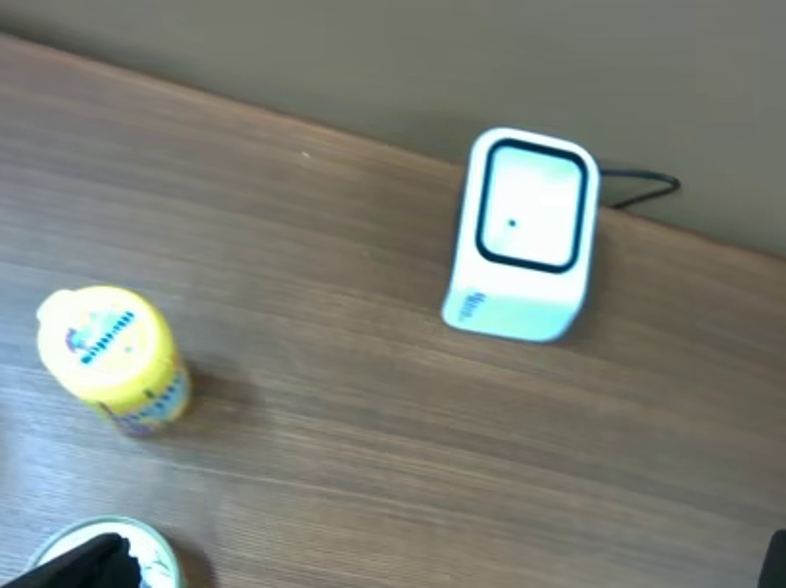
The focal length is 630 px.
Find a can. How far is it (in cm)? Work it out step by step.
Pixel: (106, 343)
Edge pixels: (75, 395), (158, 312)
Size in the image = sqrt((158 - 75)**2 + (395 - 312)**2) = 117 px
Actual size ~ 5.5 cm
Depth = focal length * actual size / size in the image = 630 * 5.5 / 117 = 29.6 cm
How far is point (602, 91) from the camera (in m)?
0.439
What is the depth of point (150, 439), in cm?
38.0
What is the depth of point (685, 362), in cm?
48.3
